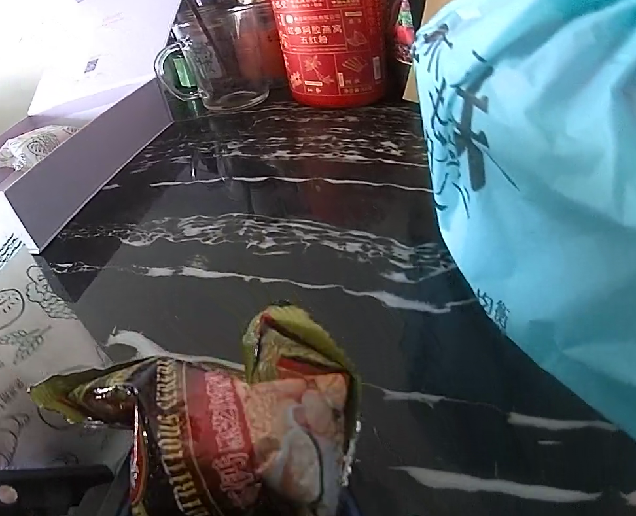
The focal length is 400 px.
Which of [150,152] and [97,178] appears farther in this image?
[150,152]

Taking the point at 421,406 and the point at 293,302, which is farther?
the point at 293,302

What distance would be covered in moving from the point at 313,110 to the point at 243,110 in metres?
0.078

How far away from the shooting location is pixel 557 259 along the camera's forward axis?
122 mm

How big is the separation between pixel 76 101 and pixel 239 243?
35.1 cm

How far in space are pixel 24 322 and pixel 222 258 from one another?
114 mm

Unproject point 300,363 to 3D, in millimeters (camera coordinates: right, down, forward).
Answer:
(-4, 27, 103)

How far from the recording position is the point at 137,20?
1.315ft

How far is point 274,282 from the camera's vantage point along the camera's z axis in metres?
0.200

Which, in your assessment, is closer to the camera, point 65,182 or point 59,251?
point 59,251

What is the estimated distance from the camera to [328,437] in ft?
0.273

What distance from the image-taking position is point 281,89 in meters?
0.444

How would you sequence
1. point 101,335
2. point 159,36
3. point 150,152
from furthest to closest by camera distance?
point 159,36, point 150,152, point 101,335

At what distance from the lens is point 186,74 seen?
0.372 m

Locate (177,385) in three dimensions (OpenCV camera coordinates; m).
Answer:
(-0.031, 0.028, 0.083)

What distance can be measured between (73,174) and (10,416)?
0.229 meters

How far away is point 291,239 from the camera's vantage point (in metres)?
0.225

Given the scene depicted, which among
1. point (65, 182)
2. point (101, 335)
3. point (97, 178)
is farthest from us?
point (97, 178)

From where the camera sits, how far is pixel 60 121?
0.421m

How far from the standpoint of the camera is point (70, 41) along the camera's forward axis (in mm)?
431

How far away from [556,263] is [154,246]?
213 millimetres

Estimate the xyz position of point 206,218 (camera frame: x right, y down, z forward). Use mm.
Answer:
(-70, -27, 251)

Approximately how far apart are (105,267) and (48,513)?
166 mm
